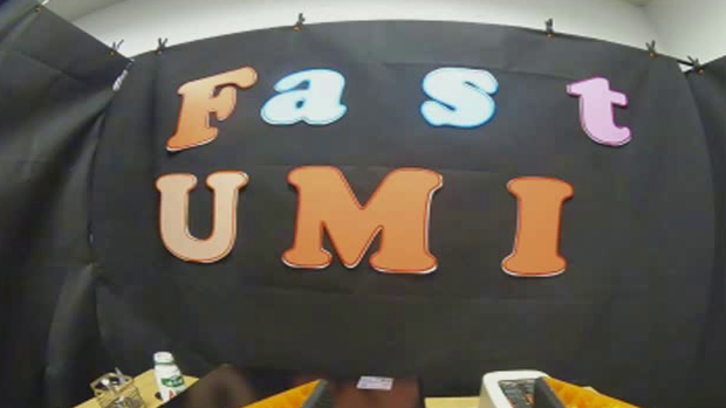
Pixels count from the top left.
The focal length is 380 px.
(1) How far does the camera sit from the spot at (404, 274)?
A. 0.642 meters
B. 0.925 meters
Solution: B.
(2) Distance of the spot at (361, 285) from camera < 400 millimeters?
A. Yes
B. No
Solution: B.
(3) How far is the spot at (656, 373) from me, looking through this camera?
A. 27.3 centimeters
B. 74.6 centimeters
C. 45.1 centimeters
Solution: B.
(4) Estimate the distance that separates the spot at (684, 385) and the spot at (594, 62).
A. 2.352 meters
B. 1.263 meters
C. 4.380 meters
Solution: B.
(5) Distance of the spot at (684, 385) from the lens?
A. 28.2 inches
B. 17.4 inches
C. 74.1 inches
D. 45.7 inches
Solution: A.
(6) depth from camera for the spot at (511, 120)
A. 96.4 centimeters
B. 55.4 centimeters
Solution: A.
